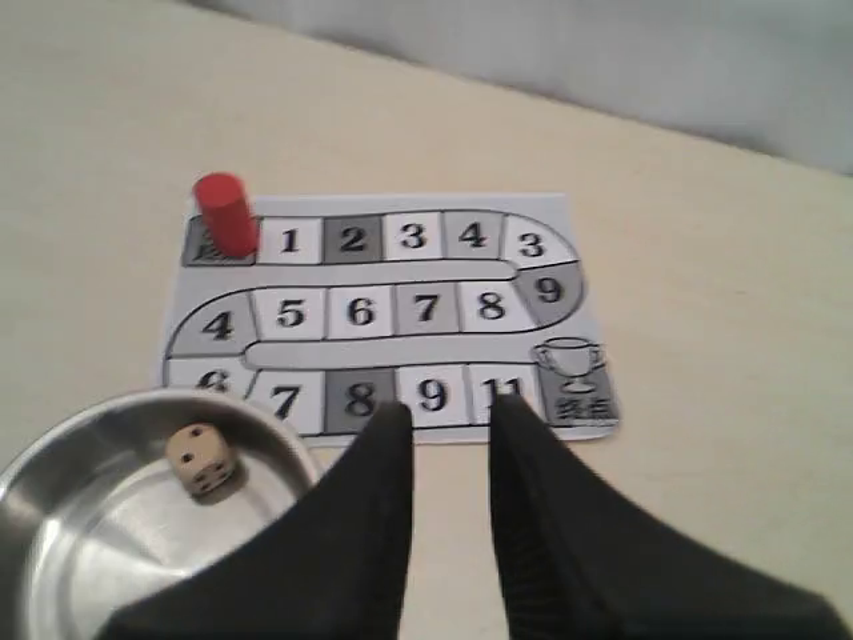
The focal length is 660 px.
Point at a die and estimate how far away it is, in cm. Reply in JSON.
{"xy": [200, 456], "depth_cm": 36.4}
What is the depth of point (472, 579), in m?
0.357
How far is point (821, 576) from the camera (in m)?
0.364
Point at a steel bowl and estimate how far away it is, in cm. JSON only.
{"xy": [101, 527], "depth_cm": 36.5}
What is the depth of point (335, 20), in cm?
63.2
